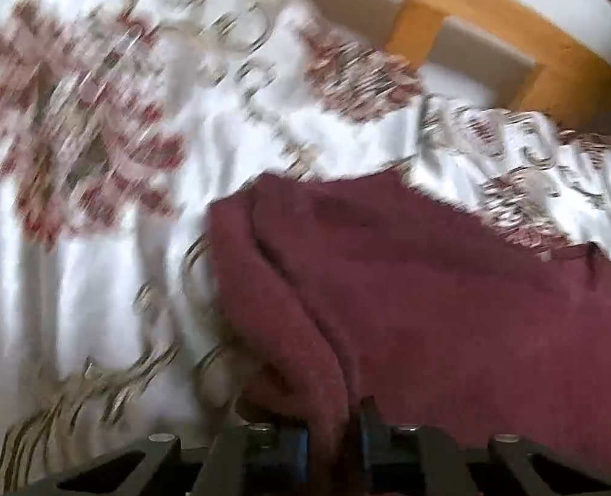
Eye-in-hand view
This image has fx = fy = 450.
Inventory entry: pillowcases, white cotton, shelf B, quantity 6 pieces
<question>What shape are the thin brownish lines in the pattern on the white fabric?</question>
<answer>They are curved, curling like scrolls or vines.</answer>
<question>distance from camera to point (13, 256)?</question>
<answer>16.4cm</answer>
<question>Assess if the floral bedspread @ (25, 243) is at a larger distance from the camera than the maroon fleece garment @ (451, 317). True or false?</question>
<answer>false</answer>
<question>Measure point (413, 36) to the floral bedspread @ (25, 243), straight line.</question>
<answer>44.4cm</answer>
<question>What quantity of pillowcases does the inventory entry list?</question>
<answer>The entry lists 6 pieces.</answer>
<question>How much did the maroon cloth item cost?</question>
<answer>The photo can't tell.</answer>
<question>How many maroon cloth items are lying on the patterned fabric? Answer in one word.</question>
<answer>One</answer>
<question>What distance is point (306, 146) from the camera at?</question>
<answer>34.8cm</answer>
